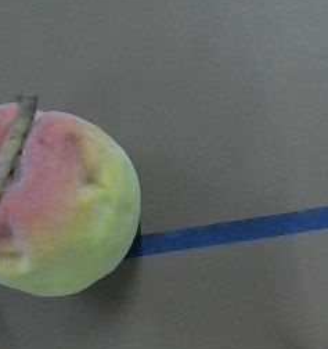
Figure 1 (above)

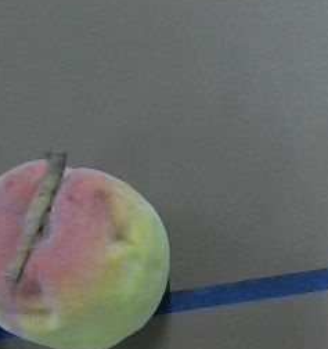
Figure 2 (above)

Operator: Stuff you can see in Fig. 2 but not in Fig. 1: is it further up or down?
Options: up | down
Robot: up
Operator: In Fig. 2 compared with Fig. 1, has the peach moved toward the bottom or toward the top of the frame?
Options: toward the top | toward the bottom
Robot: toward the bottom
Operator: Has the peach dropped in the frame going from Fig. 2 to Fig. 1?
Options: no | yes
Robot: no
